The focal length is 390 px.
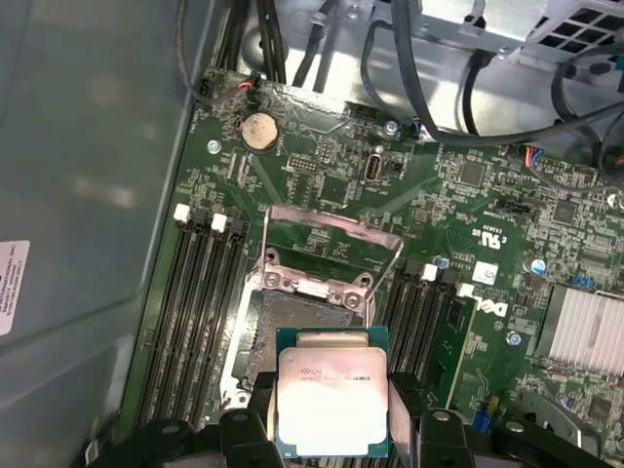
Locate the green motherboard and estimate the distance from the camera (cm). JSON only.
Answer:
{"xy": [468, 195], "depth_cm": 22.2}

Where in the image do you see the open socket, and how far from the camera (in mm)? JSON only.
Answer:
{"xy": [292, 318], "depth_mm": 220}

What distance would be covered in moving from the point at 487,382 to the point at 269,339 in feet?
0.429

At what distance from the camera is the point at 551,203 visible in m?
0.222

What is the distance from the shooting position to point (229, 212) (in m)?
0.222

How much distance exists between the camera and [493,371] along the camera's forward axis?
0.739 ft

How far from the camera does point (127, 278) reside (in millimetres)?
197

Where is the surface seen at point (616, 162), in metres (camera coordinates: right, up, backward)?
(0.175, 0.044, -0.218)

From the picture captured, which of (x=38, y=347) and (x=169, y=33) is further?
(x=169, y=33)

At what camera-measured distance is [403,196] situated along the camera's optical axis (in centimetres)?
22.2

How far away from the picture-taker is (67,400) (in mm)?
170

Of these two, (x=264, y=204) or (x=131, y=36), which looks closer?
(x=131, y=36)

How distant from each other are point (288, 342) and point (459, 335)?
3.76 inches

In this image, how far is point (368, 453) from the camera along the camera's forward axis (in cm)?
15.4

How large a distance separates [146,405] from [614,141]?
319mm

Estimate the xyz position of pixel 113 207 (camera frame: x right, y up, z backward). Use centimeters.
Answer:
(-8.5, 1.4, -16.5)

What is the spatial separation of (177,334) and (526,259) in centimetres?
20.6

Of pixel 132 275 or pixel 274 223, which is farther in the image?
pixel 274 223

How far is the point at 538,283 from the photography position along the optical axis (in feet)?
0.720
